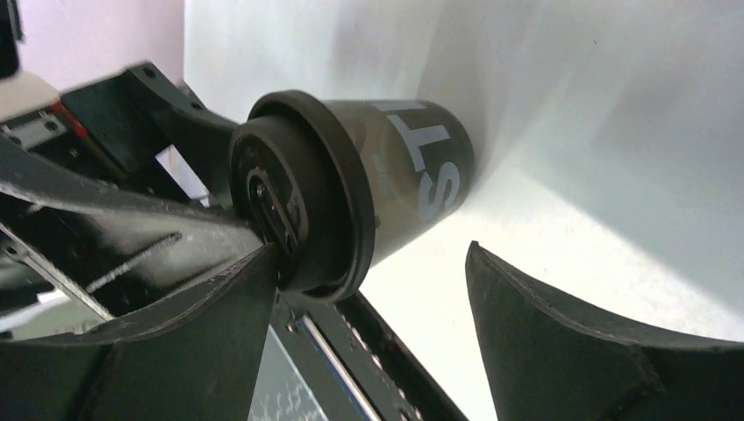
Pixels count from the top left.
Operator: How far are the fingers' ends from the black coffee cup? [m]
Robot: 0.04 m
